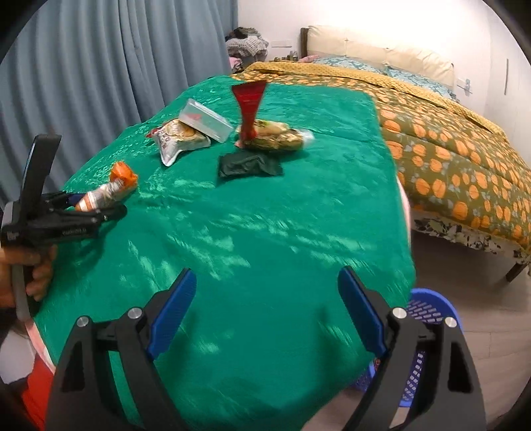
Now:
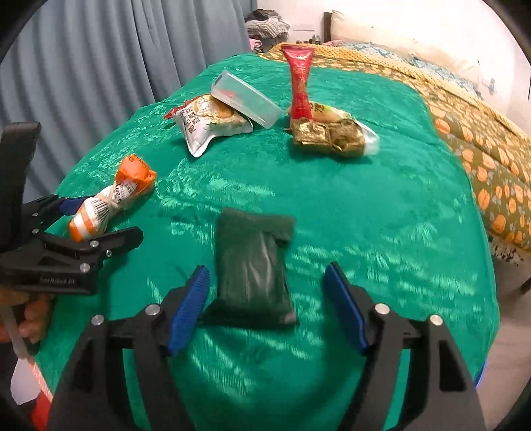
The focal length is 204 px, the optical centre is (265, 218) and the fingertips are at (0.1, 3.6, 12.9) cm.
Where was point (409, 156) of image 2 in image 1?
[334, 152]
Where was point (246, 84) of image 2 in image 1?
[205, 110]
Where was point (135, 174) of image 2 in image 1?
[122, 173]
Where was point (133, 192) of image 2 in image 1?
[121, 186]
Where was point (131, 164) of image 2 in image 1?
[120, 167]
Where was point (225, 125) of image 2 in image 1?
[189, 142]
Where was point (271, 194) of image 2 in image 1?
[213, 187]
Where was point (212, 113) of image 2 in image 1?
[179, 133]
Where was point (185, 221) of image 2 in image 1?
[155, 205]
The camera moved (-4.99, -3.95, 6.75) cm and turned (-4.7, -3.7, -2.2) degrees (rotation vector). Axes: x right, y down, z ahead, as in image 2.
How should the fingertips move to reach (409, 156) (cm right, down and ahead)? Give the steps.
Match in image 1: (334, 152)
Lens distortion: too large to triangulate
Estimated depth ≈ 19.3 cm
Right of the camera ≈ 17.4 cm
Down from the camera ≈ -7.4 cm
From the fingertips = (right, down, depth) − fingertips = (17.4, -7.4, 19.3) − (0.1, 3.6, 12.9) = (17.3, -11.0, 6.4) cm
Between the fingers? no
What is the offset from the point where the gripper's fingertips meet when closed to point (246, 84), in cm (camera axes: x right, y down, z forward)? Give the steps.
Match in image 1: (205, 110)
Lens distortion: too large to triangulate
Estimated depth ≈ 20.2 cm
Right of the camera ≈ -2.2 cm
Down from the camera ≈ -15.7 cm
From the fingertips = (right, down, depth) − fingertips = (-2.2, -15.7, 20.2) − (0.1, 3.6, 12.9) = (-2.3, -19.3, 7.3) cm
Between the fingers? no
